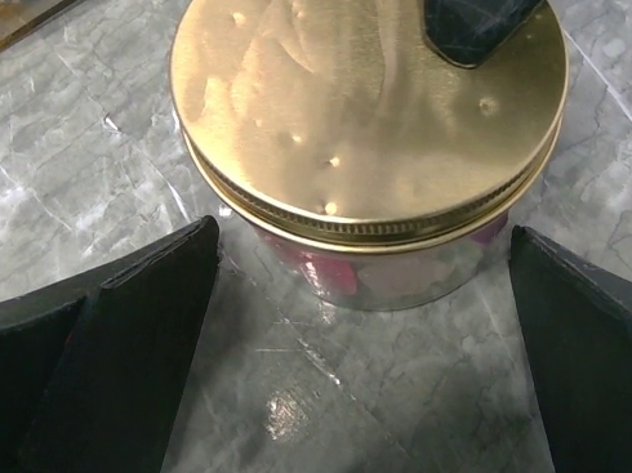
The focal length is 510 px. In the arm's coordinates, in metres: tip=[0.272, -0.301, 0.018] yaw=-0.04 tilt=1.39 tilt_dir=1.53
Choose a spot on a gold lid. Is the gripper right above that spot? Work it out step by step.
Gold lid: at (348, 139)
Going straight down, the gripper lands at: (362, 234)
Error right in the image: about 0.000 m
Error up in the image: about -0.007 m (measured in the arm's xy plane; from this camera angle, the point appears above the landing spot)
Image right, in the arm's axes = (cos(yaw), sin(yaw)) = (cos(-0.04), sin(-0.04)) = (0.999, -0.040)
Image up, in the arm's axes = (-sin(yaw), cos(yaw)) = (0.040, 0.999)
Move = error right * image right + error up * image up = 0.000 * (0.999, -0.040) + (-0.007) * (0.040, 0.999) = (0.000, -0.007) m
Target = tip + move = (0.272, -0.301) + (0.000, -0.007) = (0.272, -0.308) m
Distance to move = sqrt(0.000^2 + (-0.007)^2) = 0.007 m
Lined up (within 0.02 m)? 0.007 < 0.02, so yes
